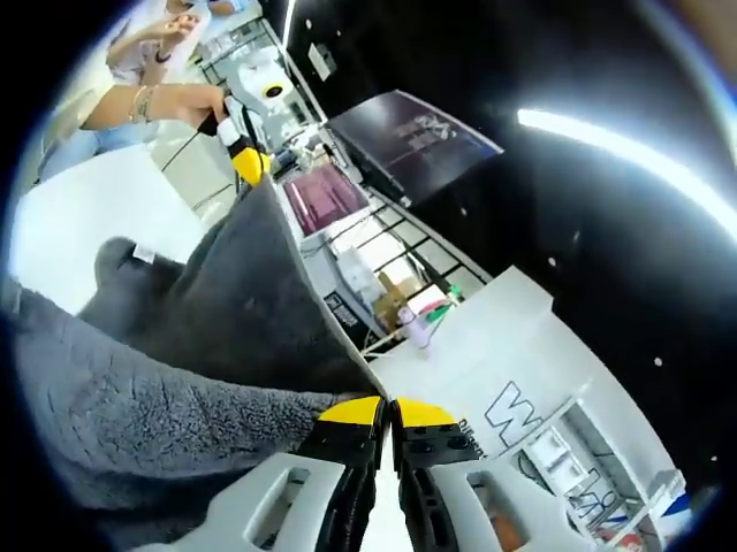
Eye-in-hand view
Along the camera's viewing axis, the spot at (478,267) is 3.95 metres out.
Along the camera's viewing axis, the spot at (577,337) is 2.12 metres out.
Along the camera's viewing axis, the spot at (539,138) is 1.54 metres out.
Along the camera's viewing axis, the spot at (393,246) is 5.26 metres out.
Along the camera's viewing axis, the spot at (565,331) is 2.22 metres out.
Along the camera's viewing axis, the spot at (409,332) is 2.35 metres out.
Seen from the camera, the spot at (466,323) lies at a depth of 2.68 metres.
